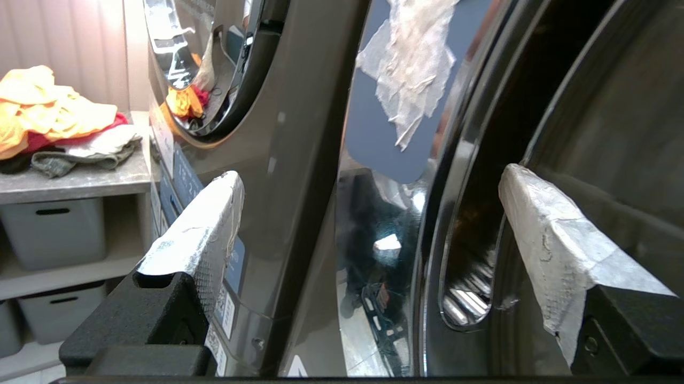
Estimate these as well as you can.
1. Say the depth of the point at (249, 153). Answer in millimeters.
Depth: 348 mm.
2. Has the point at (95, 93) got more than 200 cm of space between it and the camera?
No
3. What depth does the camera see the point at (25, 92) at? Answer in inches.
About 37.2 in from the camera.
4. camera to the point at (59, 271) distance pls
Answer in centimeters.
121.9 cm, roughly.
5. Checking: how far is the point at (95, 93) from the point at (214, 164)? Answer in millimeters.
It comes to 1247 mm.
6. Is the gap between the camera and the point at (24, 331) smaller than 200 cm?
Yes
